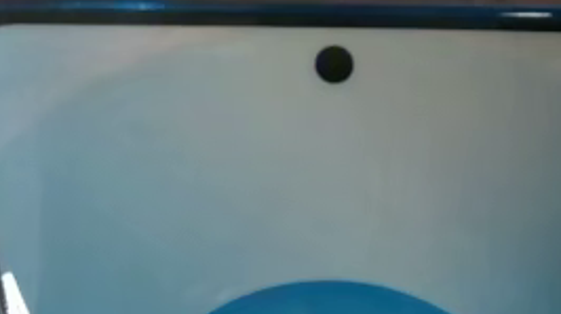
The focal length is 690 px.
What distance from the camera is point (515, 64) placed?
0.060 metres

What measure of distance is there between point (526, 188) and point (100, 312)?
1.84 inches

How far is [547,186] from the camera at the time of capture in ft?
0.208

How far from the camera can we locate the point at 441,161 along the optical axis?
0.210ft

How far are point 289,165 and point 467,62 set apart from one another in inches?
0.75

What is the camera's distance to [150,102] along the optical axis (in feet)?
0.217

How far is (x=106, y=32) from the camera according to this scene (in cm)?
6.5

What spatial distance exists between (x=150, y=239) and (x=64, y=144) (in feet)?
0.041

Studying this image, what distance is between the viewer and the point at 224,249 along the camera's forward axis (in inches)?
2.79

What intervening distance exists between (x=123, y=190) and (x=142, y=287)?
0.011 meters

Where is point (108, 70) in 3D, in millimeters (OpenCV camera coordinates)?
(-15, -8, 66)

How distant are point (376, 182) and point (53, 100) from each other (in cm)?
3.1

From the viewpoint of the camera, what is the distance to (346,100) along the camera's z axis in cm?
6.3

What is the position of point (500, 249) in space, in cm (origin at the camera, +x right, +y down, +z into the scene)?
(2.2, 0.9, 6.7)

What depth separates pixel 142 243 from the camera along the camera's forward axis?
71 millimetres

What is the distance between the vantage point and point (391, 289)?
0.230 ft

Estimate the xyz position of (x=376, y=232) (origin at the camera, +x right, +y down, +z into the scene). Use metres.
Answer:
(0.010, 0.008, 0.068)
